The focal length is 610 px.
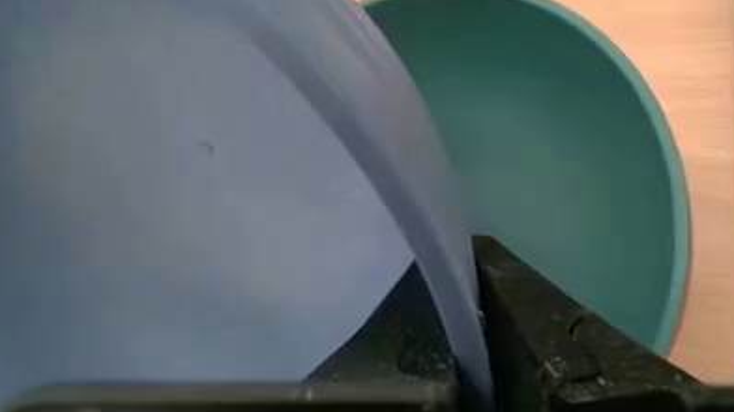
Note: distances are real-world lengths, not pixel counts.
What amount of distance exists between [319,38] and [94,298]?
11.1 centimetres

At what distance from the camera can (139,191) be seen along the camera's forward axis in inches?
5.46

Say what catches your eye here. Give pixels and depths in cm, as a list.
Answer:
- green bowl (572, 154): 19.6 cm
- blue bowl (45, 173): 14.1 cm

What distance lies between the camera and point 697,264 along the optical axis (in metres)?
0.204

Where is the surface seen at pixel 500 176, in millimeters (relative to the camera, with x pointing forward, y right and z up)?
(212, 47, 10)

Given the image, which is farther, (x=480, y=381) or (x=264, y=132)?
(x=264, y=132)

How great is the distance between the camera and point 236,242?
13.6 centimetres

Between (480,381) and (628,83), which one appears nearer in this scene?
(480,381)

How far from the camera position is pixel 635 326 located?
159mm

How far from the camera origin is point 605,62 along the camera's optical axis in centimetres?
16.5

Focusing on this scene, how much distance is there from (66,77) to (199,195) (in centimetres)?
3.5

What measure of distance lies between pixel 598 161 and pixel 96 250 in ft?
0.471

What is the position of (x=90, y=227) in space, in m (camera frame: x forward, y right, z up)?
(0.146, -0.064, -0.005)

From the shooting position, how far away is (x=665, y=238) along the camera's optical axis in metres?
0.155

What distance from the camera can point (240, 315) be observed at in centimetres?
14.3

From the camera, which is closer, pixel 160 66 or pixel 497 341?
pixel 497 341

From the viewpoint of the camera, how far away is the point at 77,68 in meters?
0.122

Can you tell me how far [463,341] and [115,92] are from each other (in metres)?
0.089
